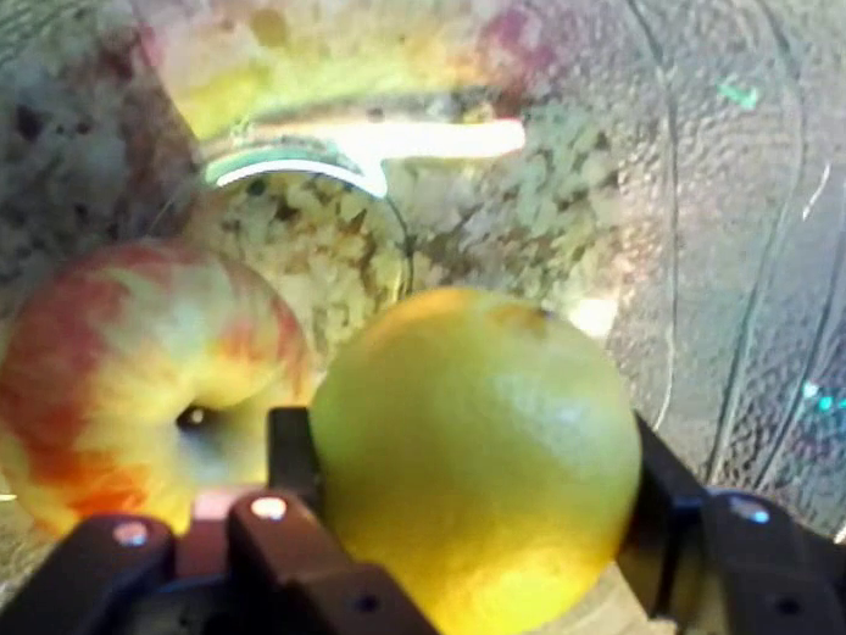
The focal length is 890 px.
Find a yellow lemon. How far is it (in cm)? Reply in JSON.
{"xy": [474, 428], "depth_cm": 13.5}
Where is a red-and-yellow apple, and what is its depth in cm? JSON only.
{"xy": [160, 349], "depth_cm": 20.7}
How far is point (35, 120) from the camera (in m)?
0.242
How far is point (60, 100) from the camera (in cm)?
24.4
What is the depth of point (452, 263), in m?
0.310
